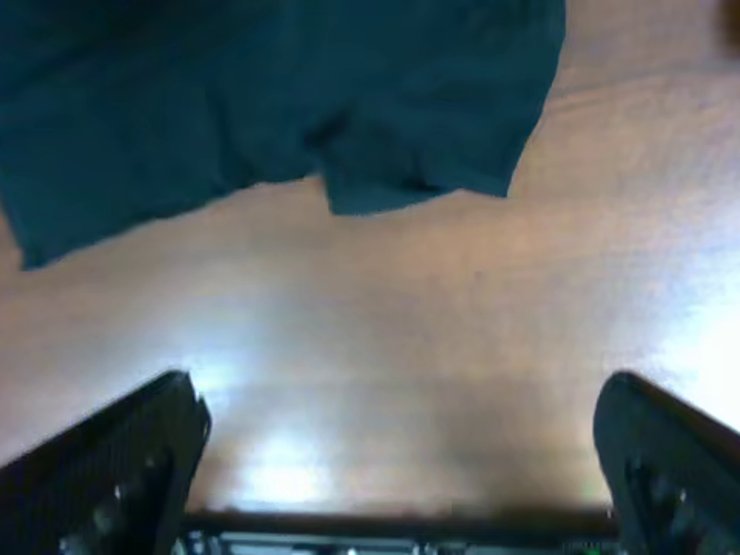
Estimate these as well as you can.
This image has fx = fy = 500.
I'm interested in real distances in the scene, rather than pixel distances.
A straight line from the point at [467, 202] to the point at [595, 85] would be 11 centimetres long.
In this photo, of the point at [267, 461] and the point at [595, 85], the one closer to the camera is the point at [595, 85].
The camera is separated from the point at [389, 67] by 35 centimetres.
The point at [467, 202] has a depth from the camera of 35 centimetres.
